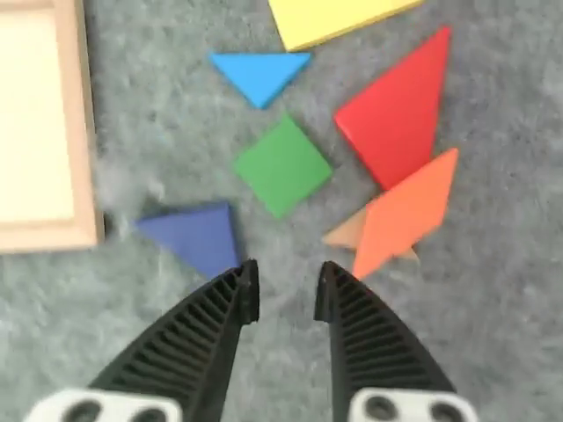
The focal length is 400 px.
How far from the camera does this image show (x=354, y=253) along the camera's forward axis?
201mm

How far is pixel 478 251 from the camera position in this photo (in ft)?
0.657

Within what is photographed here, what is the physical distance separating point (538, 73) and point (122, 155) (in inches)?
8.06

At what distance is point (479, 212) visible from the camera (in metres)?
0.198

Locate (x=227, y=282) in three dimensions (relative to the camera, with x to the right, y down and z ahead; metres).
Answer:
(-0.014, 0.022, 0.116)

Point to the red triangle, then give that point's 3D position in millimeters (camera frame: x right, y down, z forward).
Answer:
(396,111), at (57, -45, 190)

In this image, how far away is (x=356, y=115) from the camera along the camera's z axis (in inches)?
7.50

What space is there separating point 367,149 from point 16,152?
170 millimetres

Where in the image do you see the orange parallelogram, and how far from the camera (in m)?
(405, 211), 0.186 m

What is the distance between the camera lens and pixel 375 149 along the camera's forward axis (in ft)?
0.630

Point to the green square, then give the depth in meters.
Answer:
(281,164), 0.189 meters

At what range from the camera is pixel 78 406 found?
0.232ft

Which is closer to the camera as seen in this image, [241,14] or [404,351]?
[404,351]

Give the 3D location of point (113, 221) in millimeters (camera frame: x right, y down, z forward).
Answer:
(-82, 8, 201)

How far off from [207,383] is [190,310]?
0.076 feet

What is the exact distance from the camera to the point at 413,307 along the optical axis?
20.3 cm

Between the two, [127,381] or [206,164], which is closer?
[127,381]

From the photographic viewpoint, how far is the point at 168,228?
196 millimetres

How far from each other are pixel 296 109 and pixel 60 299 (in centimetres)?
15.3

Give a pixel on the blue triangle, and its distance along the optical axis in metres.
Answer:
(260, 72), 0.185 metres

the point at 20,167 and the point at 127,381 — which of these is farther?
the point at 20,167

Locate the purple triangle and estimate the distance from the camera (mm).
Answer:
(198, 233), 196 mm
